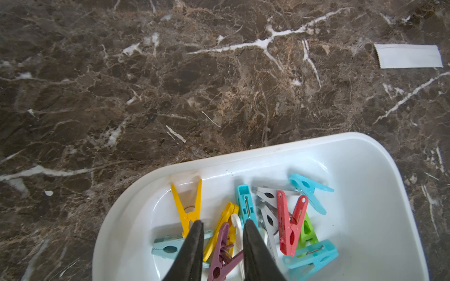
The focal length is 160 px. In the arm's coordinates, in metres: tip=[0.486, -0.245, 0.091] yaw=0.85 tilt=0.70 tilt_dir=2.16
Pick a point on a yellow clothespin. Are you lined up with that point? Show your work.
Yellow clothespin: at (186, 218)
Going straight down, the gripper lands at: (208, 207)
Gap right in the image: about -0.021 m
Gap up in the image: about -0.005 m
Image right, in the arm's axes = (cos(yaw), sin(yaw)) = (cos(0.85), sin(0.85)) = (0.660, 0.751)
Image up, in the arm's axes = (-sin(yaw), cos(yaw)) = (-0.751, 0.660)
Move = gap right * image right + gap up * image up = -0.021 * (0.660, 0.751) + (-0.005) * (-0.751, 0.660) = (-0.010, -0.019) m
Target = tip + move = (0.486, -0.245) + (-0.010, -0.019) = (0.476, -0.264) m
Length of the move = sqrt((-0.010)^2 + (-0.019)^2) = 0.021 m
Lined up (within 0.02 m)? 0.021 >= 0.02, so no
